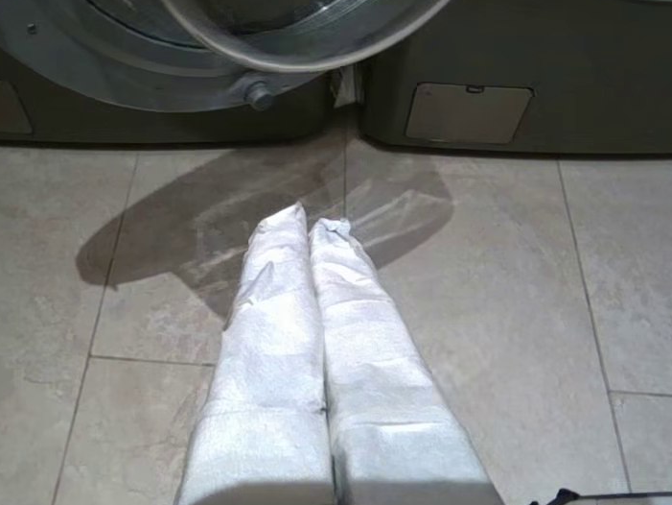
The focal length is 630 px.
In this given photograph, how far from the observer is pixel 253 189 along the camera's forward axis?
3.259ft

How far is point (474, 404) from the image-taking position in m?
0.83

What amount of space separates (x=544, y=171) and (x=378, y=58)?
34.0 centimetres

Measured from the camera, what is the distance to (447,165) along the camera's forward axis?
1.05m

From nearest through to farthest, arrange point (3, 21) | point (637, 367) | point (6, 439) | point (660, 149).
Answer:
point (3, 21) < point (6, 439) < point (637, 367) < point (660, 149)

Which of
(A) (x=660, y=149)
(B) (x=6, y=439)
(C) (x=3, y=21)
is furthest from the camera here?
(A) (x=660, y=149)

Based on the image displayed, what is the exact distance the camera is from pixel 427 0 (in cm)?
52.6

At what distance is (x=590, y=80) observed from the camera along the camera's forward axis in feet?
3.05

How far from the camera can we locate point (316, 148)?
104.9cm

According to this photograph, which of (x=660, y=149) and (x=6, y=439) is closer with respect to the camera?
(x=6, y=439)

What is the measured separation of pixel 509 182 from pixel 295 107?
1.182 feet

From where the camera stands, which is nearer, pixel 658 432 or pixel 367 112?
pixel 658 432

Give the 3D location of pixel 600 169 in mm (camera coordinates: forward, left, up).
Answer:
(1069, -416, 132)

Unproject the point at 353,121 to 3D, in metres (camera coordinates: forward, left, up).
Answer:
(1.087, -0.024, 0.224)

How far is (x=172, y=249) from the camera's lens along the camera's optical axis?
91.9 centimetres

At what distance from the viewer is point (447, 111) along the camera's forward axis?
3.192 feet

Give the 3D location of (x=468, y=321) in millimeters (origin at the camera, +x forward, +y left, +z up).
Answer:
(895, -177, -95)

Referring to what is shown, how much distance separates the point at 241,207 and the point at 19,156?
0.40 metres

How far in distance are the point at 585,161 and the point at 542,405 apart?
1.441 ft

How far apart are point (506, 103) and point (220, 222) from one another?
17.99 inches

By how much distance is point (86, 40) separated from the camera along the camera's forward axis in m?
0.50

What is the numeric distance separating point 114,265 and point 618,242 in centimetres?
75.0

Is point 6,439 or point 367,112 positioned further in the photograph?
point 367,112
